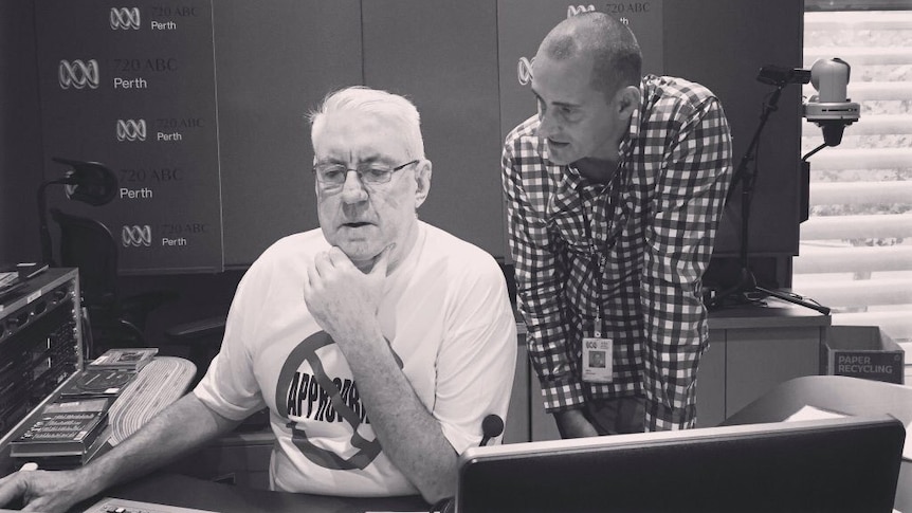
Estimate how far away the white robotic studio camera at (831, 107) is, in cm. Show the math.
Edge pixels: (832, 58), (831, 147)
True size parallel to the image plane ≈ 33.9 cm
Size in the image = √((832 − 831)² + (147 − 58)²) = 89 px
Focal length ≈ 880 px
Distance from the camera = focal length × true size ÷ size in the image = 880 × 33.9 ÷ 89 = 335.2 cm
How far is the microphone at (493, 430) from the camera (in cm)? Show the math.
Edge pixels: (491, 413), (491, 444)
True size parallel to the image plane ≈ 4.9 cm
Size in the image = 444 − 413 = 31 px
Distance from the camera = focal length × true size ÷ size in the image = 880 × 4.9 ÷ 31 = 139.1 cm
